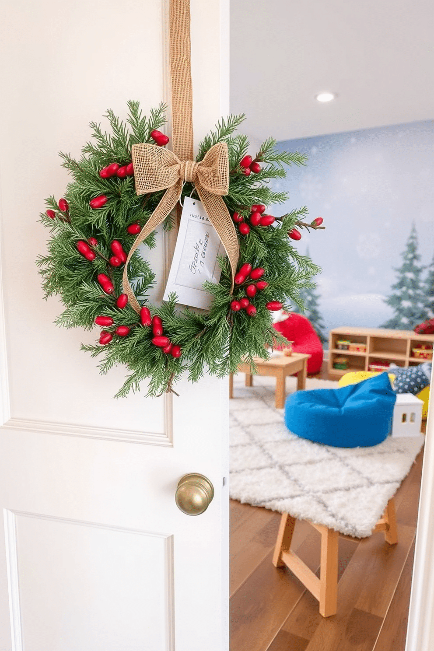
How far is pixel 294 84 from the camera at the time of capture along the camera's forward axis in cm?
402

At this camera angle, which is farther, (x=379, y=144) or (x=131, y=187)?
(x=379, y=144)

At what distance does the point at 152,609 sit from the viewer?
3.13ft

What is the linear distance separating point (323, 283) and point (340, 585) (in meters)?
4.31

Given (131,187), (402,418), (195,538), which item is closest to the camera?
(131,187)

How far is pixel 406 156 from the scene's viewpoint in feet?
17.3

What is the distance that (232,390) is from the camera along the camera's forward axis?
14.4 feet

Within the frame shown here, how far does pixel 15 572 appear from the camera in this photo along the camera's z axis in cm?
107

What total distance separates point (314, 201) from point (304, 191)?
0.62 ft

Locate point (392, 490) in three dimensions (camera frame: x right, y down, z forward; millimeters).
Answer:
(931, 877, 2408)

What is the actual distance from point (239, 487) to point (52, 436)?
1.81m

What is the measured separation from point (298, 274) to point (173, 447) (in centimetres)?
42

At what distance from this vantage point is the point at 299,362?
4258 mm

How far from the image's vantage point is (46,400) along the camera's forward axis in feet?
3.25

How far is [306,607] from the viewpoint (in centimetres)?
186

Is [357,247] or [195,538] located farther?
[357,247]

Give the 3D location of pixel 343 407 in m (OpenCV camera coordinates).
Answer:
(0.87, 0.56, 3.12)

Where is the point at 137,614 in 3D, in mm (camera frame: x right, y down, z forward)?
(-170, 616, 968)

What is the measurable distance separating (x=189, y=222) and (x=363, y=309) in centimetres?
522

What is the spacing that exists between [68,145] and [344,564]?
6.93 feet

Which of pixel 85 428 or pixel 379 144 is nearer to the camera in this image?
pixel 85 428

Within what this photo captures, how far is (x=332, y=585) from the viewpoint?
5.88 ft

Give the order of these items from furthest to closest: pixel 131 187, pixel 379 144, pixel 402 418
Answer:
pixel 379 144, pixel 402 418, pixel 131 187
